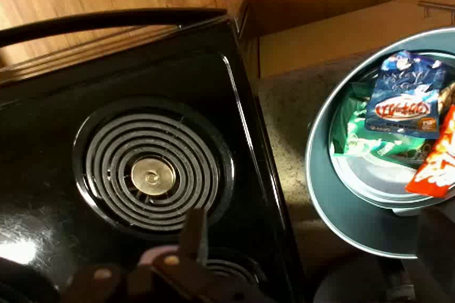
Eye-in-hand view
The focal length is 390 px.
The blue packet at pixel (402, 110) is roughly 76 mm across.
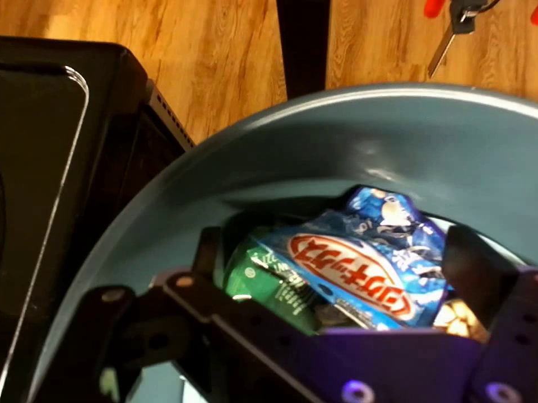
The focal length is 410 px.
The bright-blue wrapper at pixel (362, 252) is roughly 77 mm across.
